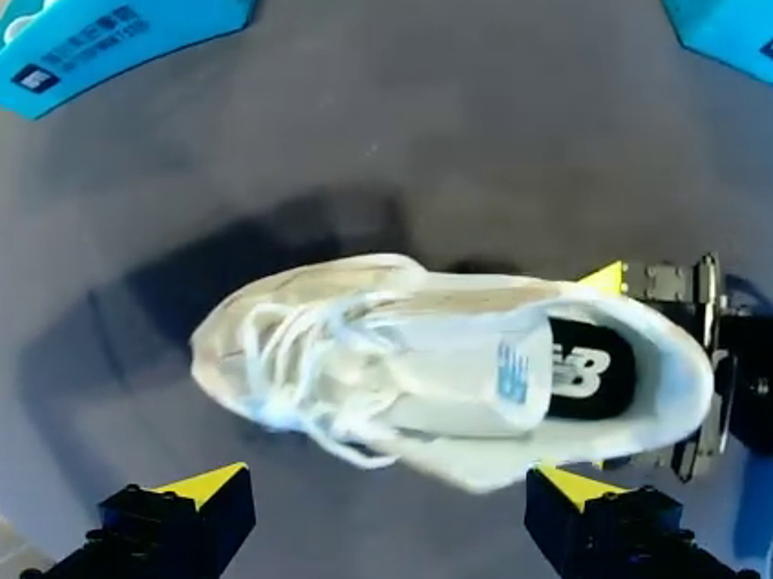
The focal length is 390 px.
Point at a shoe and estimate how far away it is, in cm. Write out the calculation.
Position in the image: (441, 373)
Endpoints: (436, 476), (465, 275)
Span in pixels = sqrt((465 - 436)^2 + (476 - 275)^2) = 203 px
Physical span: about 9.1 cm
Distance from the camera = focal length * physical span / span in pixels = 390 * 9.1 / 203 = 17.5 cm
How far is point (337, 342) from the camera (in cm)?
17.4
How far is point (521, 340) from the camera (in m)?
0.16
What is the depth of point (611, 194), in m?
0.23
